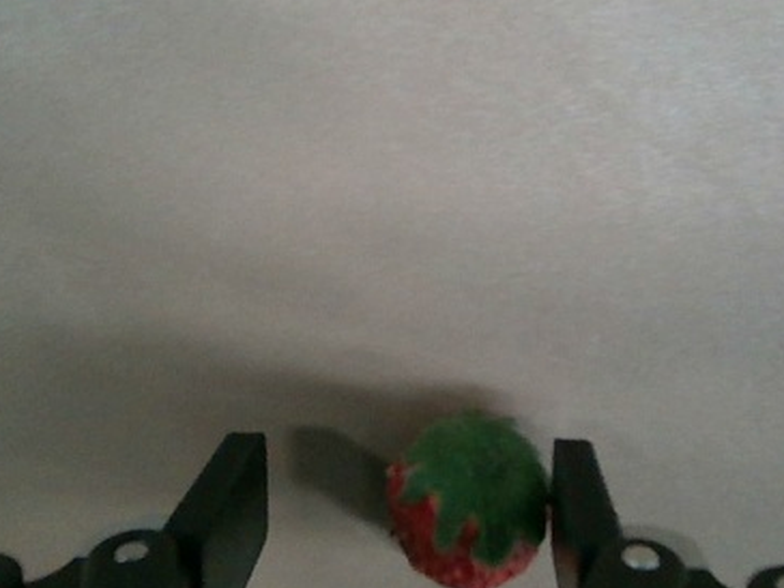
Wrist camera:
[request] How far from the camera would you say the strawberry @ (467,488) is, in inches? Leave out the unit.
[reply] 5.6
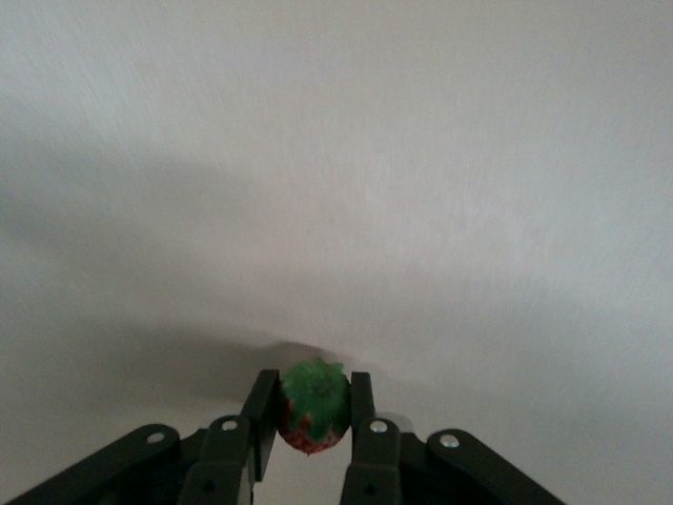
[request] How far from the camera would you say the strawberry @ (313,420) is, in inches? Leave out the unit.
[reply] 5.3
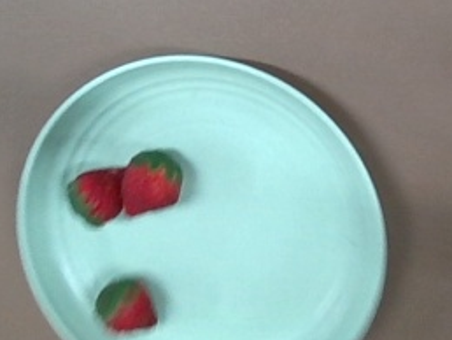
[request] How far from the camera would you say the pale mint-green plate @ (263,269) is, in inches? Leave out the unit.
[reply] 14.7
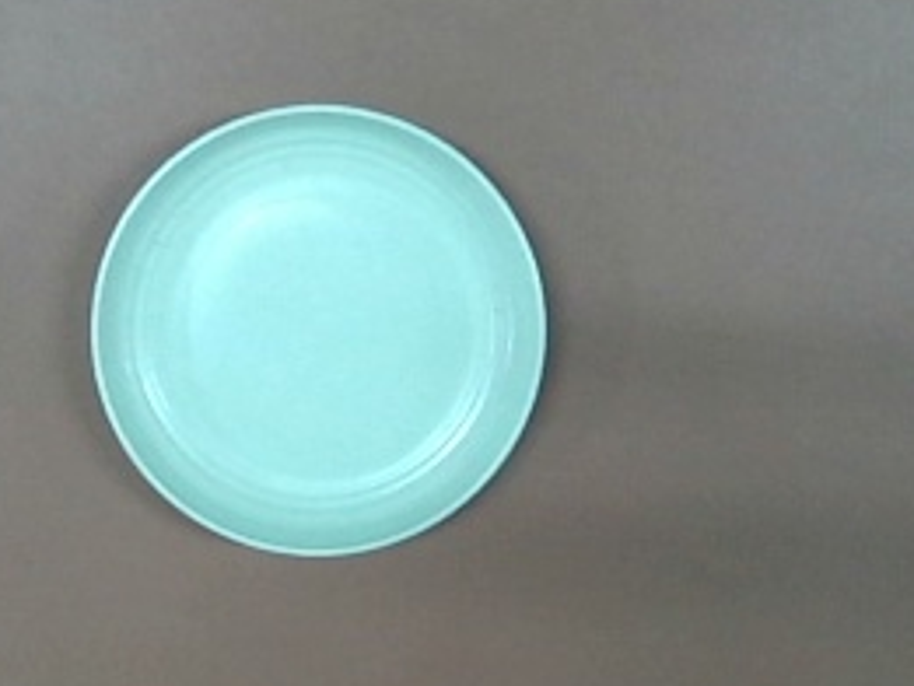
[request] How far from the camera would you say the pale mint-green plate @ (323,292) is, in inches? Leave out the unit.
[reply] 23.9
